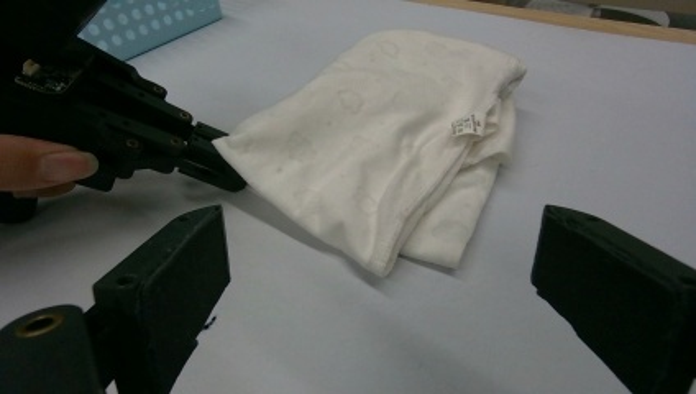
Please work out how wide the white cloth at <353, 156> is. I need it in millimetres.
~126mm
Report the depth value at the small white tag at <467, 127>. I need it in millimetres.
~204mm
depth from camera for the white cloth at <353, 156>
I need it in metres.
~0.196m
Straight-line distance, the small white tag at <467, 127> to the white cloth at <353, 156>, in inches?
~2.7in
